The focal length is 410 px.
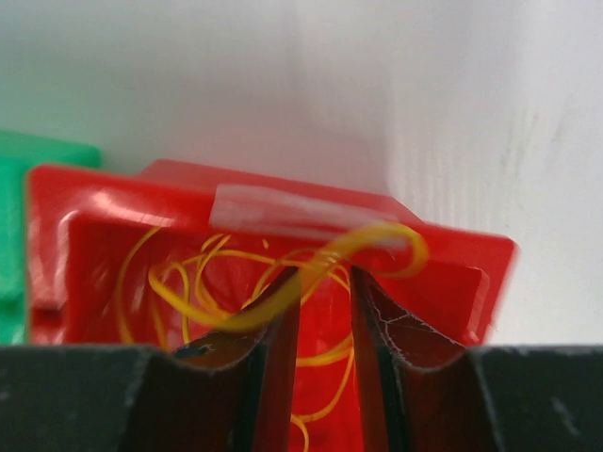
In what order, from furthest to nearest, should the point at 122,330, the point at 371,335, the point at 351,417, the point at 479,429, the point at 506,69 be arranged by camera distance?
the point at 351,417 → the point at 506,69 → the point at 122,330 → the point at 371,335 → the point at 479,429

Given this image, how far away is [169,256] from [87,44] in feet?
0.27

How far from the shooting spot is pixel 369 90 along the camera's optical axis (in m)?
0.16

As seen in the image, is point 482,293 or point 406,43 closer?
point 482,293

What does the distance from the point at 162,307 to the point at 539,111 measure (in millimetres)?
183

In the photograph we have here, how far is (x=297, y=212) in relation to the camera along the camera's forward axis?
0.10 meters

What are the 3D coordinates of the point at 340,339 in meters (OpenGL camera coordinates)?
(0.019, -0.053, -0.189)

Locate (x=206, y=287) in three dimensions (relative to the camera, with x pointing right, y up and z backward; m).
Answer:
(-0.039, -0.026, -0.173)

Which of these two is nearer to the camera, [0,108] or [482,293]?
[482,293]

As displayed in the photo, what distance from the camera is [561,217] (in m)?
0.19

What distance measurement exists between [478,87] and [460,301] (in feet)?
0.33

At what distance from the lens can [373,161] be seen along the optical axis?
173mm

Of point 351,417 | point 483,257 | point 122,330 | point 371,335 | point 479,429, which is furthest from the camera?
point 351,417

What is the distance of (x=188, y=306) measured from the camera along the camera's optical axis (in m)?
0.17

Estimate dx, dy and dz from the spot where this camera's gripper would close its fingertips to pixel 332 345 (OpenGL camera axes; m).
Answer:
(0.006, -0.038, -0.040)

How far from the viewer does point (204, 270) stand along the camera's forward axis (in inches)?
6.75

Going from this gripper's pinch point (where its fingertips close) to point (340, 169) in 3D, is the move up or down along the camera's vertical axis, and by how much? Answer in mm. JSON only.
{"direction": "up", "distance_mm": 41}

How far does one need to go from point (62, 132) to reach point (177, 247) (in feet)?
0.20

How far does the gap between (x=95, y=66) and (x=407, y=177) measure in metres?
0.13

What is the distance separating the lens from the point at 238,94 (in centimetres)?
15.9

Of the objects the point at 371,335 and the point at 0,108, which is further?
the point at 0,108

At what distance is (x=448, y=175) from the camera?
179mm

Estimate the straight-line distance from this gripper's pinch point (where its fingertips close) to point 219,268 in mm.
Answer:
48

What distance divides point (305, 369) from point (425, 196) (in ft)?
0.32

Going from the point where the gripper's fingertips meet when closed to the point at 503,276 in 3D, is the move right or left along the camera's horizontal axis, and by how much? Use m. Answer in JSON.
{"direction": "right", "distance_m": 0.049}

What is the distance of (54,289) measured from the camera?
0.319ft

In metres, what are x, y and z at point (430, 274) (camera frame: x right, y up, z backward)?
(0.038, -0.014, -0.119)
